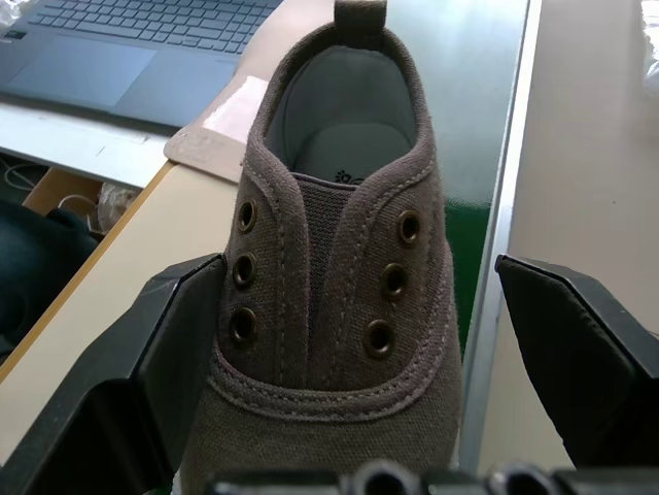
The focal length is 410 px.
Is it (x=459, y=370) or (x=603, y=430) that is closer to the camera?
(x=603, y=430)

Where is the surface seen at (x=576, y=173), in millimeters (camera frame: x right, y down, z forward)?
(149, -45, 242)

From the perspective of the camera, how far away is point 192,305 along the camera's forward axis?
81 mm

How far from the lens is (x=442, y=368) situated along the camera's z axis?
3.46 inches

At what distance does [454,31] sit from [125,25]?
361 mm

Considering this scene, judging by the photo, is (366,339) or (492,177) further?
(492,177)

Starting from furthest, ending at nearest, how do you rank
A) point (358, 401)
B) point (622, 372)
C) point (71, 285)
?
point (71, 285), point (358, 401), point (622, 372)

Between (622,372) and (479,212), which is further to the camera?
(479,212)

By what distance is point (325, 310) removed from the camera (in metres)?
0.085

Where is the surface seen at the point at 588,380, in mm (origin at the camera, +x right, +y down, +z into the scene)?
(44, 22, 68)

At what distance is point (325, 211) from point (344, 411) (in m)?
0.042

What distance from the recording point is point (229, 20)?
14.86 inches

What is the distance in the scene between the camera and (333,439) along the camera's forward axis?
81 millimetres

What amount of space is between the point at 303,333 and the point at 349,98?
0.078 metres

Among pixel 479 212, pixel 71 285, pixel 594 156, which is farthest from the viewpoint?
pixel 594 156

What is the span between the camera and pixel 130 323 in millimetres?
68

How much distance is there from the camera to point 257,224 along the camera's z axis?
9.0 cm

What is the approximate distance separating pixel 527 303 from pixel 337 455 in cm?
5.3

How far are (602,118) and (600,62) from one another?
5.9cm

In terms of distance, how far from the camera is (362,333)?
0.084 meters

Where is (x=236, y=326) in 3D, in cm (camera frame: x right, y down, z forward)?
(-2.1, 1.7, 9.1)

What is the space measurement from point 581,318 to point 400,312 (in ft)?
0.110

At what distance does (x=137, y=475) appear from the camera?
6.5 centimetres
